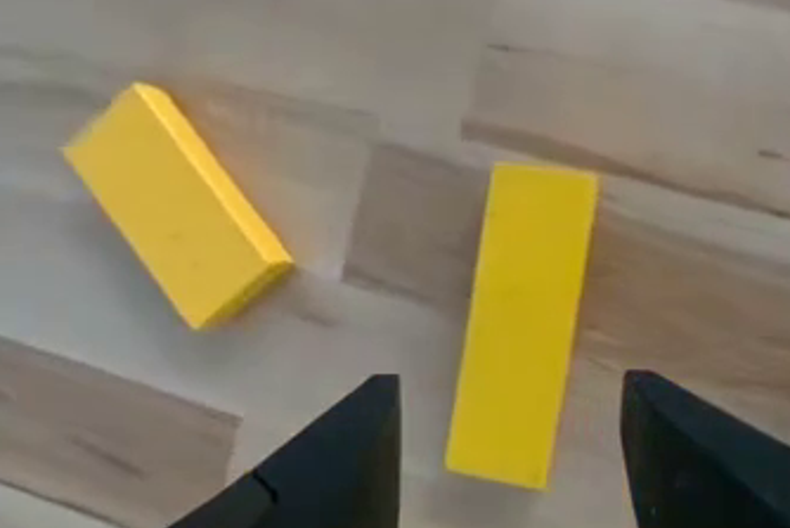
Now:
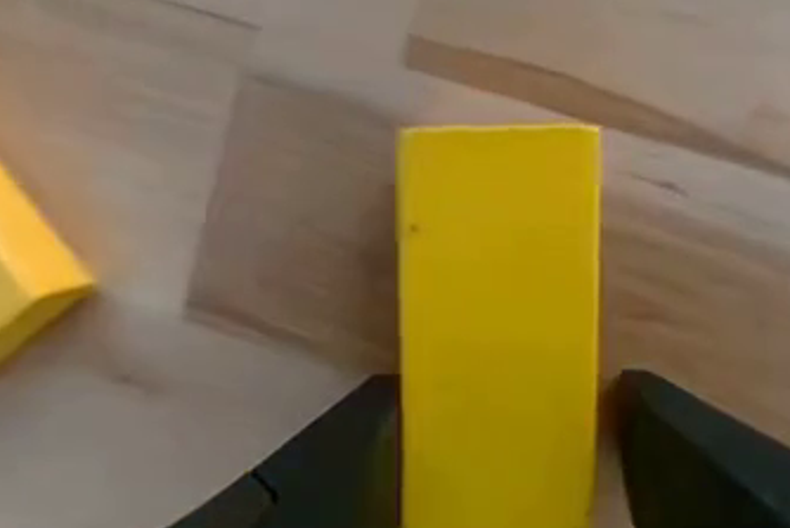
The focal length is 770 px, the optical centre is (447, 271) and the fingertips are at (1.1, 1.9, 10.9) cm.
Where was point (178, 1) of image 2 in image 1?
[339, 106]
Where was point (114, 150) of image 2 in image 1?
[305, 188]
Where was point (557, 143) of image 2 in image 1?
[569, 183]
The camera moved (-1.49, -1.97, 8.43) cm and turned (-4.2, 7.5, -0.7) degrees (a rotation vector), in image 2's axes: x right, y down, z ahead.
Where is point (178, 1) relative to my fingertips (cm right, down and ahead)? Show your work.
In image 1: (339, 106)
Lens distortion: small
Corrected for the turn = (339, 106) rotated by (4.2, -7.5, 0.7) degrees = (233, 38)
Disparity in x = 233 − 178 = 55 px
Pixels from centre = 233 − 447 = -214 px
Depth = (focal length × move right − pixels from centre × move ahead) / disparity = (770 × (-1.49) − (-214) × 8.43) / 55 = (-1147.3 − (-1804.02)) / 55 = 656.72 / 55 = 11.9 cm
Right of the camera = (x − centre x) × depth / focal length = (178 − 447) × 11.9 / 770 = -4.2 cm
Down from the camera = (y − centre y) × depth / focal length = (1 − 271) × 11.9 / 770 = -4.2 cm
Offset = (right, down, depth) − fingertips = (-4.2, -4.2, 11.9) − (1.1, 1.9, 10.9) = (-5.3, -6.1, 1.0) cm
If I closed now, would that point be between the fingertips? no
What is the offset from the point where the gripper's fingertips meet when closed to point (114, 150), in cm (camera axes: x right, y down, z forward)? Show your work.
In image 1: (305, 188)
Lens distortion: small
Corrected for the turn = (305, 188) rotated by (4.2, -7.5, 0.7) degrees = (197, 124)
Disparity in x = 197 − 114 = 83 px
Pixels from centre = 197 − 447 = -250 px
Depth = (focal length × move right − pixels from centre × move ahead) / disparity = (770 × (-1.49) − (-250) × 8.43) / 83 = (-1147.3 − (-2107.5)) / 83 = 960.2 / 83 = 11.6 cm
Right of the camera = (x − centre x) × depth / focal length = (114 − 447) × 11.6 / 770 = -5.0 cm
Down from the camera = (y − centre y) × depth / focal length = (150 − 271) × 11.6 / 770 = -1.8 cm
Offset = (right, down, depth) − fingertips = (-5.0, -1.8, 11.6) − (1.1, 1.9, 10.9) = (-6.1, -3.7, 0.7) cm
If I closed now, would that point be between the fingertips? no
